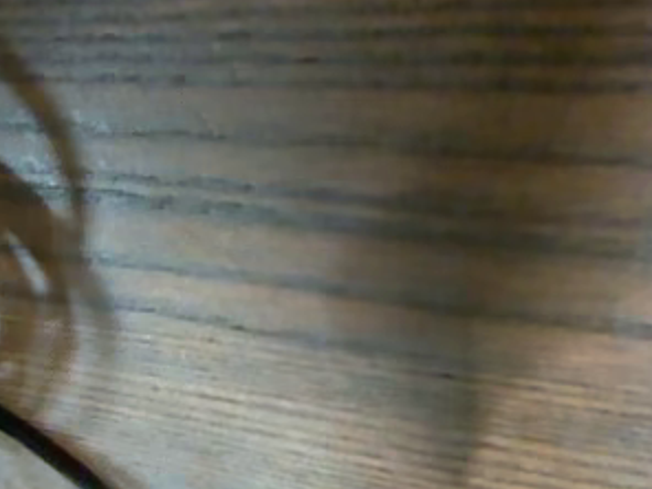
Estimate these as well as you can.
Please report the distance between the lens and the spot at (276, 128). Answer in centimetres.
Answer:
8.2 cm
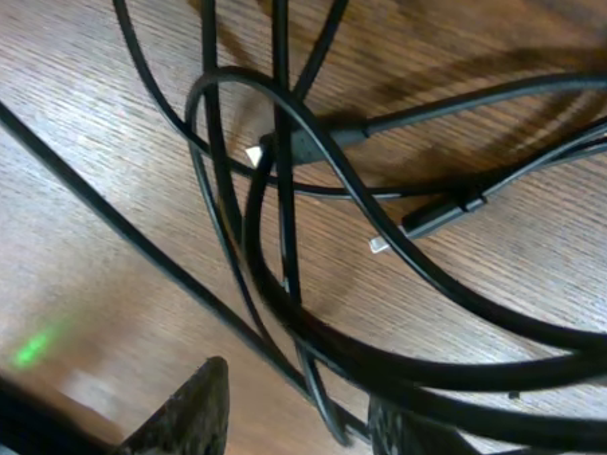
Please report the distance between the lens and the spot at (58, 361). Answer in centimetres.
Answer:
26.4 cm
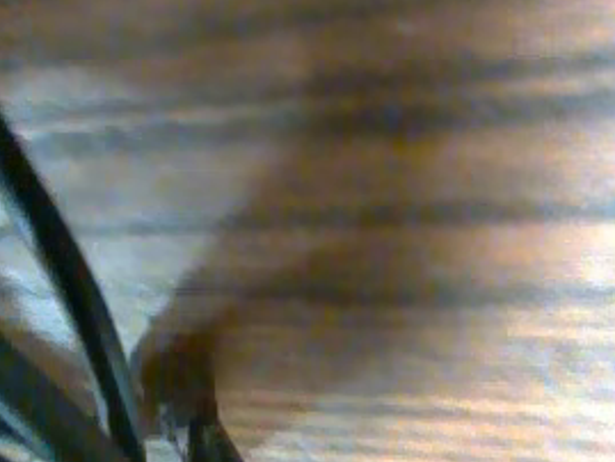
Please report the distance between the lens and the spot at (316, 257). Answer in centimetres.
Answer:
7.8 cm
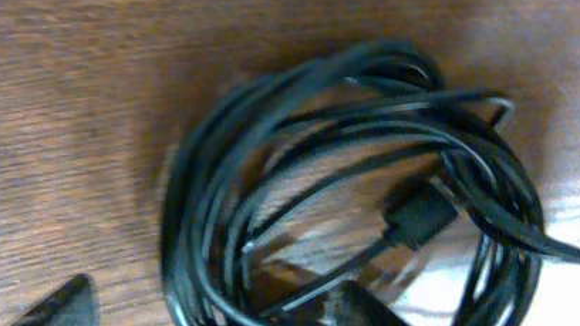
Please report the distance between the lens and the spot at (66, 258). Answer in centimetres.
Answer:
11.1 cm
